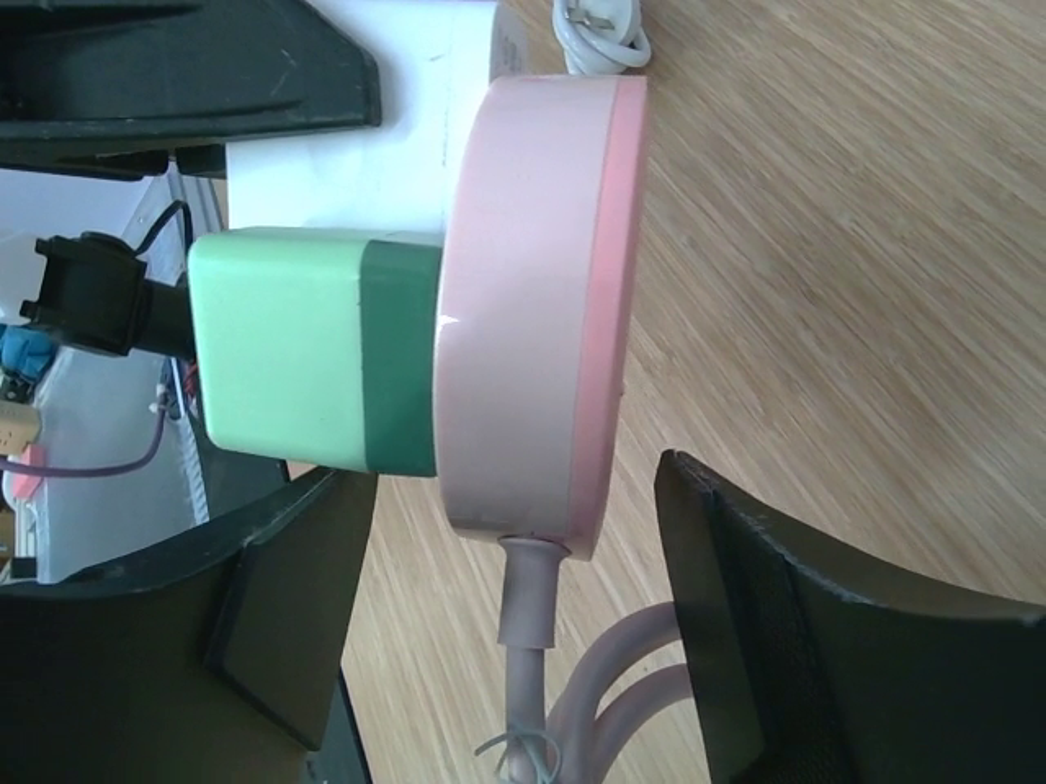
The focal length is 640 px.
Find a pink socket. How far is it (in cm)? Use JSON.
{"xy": [540, 260], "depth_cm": 9.7}
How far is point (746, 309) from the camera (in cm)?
27.5
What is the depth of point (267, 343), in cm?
11.1
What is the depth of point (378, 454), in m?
0.11
